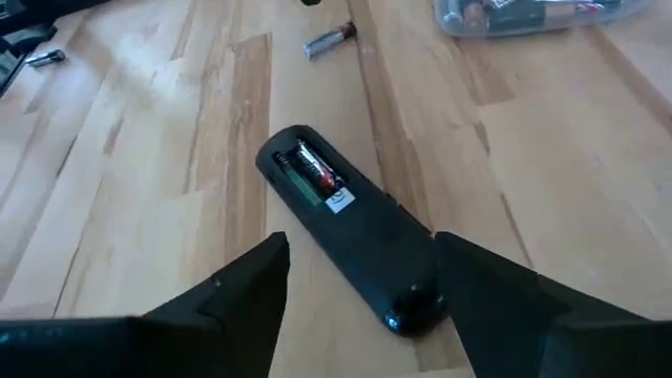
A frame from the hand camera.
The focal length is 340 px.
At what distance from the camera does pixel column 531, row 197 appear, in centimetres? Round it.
16 centimetres

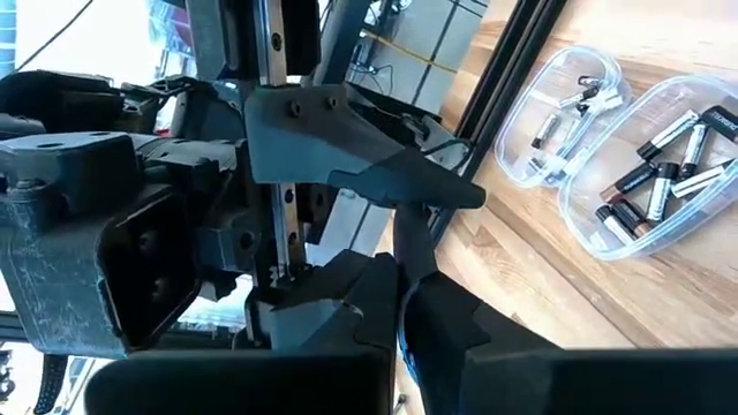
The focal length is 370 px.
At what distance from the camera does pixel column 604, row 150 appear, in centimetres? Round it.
37 centimetres

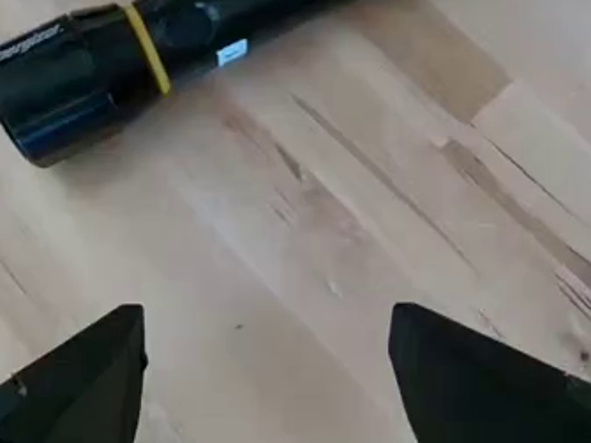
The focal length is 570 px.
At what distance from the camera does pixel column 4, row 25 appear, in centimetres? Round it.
24 centimetres

